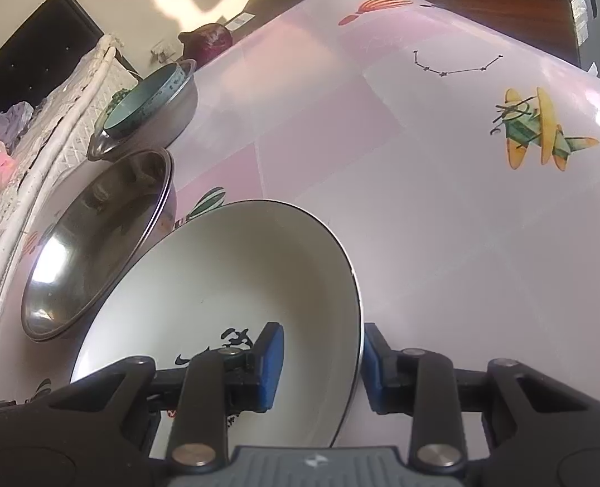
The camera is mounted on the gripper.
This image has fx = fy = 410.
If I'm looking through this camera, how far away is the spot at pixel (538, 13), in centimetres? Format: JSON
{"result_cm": 69.8}

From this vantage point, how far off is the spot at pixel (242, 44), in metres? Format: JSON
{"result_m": 0.543}

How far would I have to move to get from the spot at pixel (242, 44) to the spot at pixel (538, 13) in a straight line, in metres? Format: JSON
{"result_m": 0.657}

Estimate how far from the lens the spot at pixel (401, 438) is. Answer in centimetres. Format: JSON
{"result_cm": 13.8}

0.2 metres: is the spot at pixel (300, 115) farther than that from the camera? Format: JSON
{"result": true}

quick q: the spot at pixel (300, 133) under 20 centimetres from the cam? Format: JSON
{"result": false}

